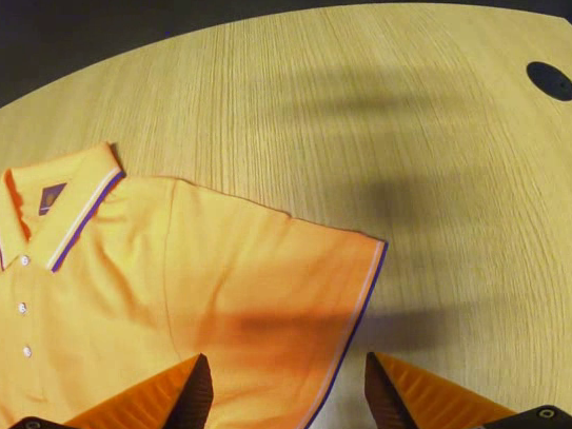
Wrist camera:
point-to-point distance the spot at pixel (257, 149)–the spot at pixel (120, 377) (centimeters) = 20.0
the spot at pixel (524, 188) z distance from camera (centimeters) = 18.3
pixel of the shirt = (106, 293)
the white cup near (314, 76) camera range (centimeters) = not in frame
